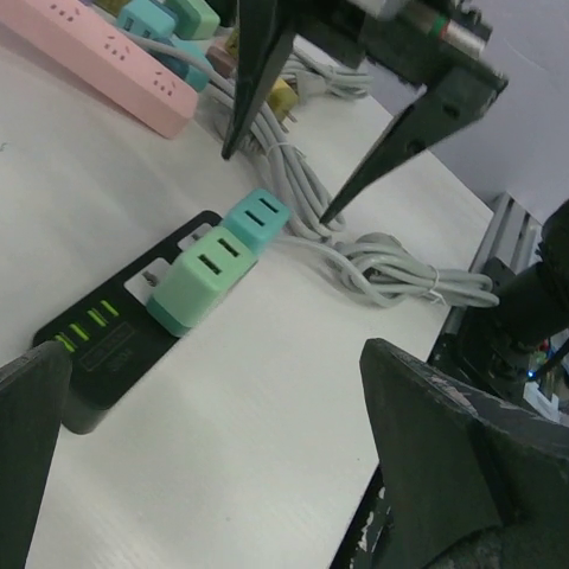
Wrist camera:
**How far to the side of the end effector does the pink power strip lie, in meters?**
0.107 m to the left.

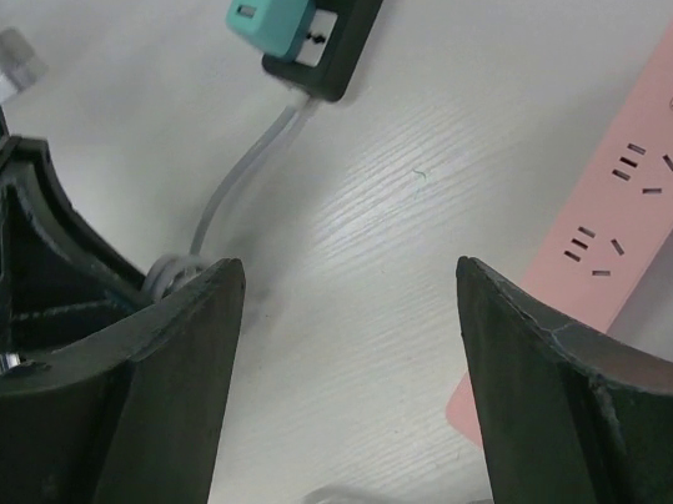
**How far to the side of the end effector does the teal plug at (272, 8) lie, in meters?**
0.043 m to the left.

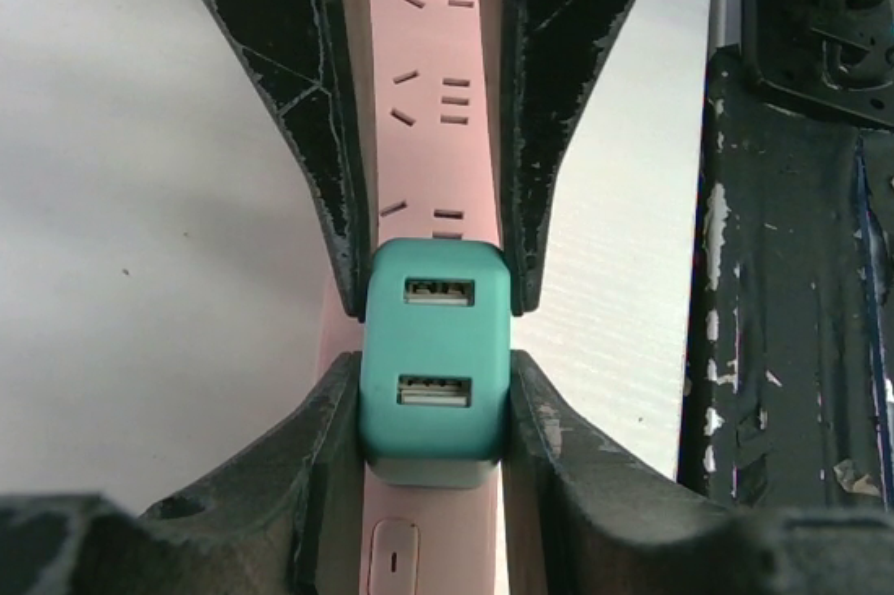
**How far to the side of the end effector does the pink power strip lie, in meters?**
0.002 m to the left.

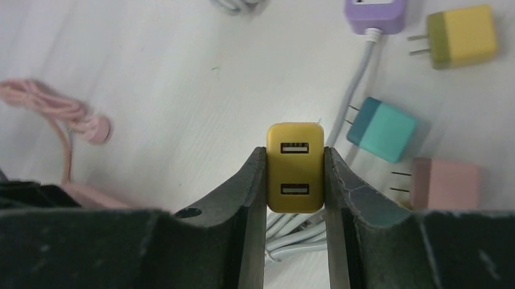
**How far to the side of the end effector does the teal plug lie, in meters?**
0.065 m to the right.

